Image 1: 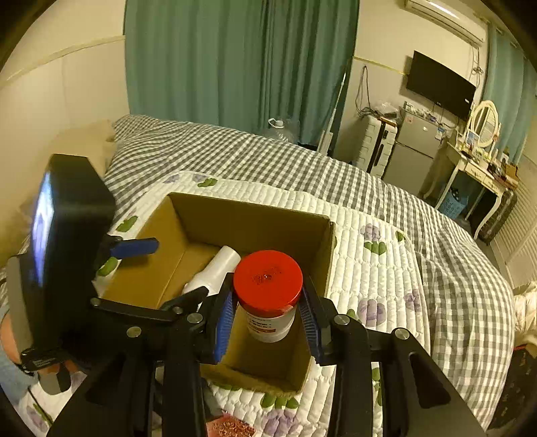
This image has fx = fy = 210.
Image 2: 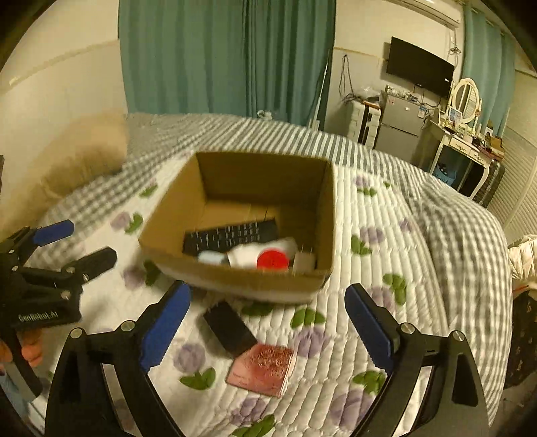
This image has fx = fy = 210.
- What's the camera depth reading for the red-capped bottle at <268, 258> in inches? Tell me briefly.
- Maybe 9.1 inches.
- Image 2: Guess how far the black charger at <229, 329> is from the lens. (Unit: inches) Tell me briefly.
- About 8.6 inches from the camera.
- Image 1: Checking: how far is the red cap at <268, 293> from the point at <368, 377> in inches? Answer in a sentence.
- That's roughly 2.4 inches.
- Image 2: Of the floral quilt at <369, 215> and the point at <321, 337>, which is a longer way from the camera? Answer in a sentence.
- The floral quilt at <369, 215> lies farther out.
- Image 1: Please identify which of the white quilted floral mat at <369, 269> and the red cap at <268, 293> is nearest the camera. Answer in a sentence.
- That's the red cap.
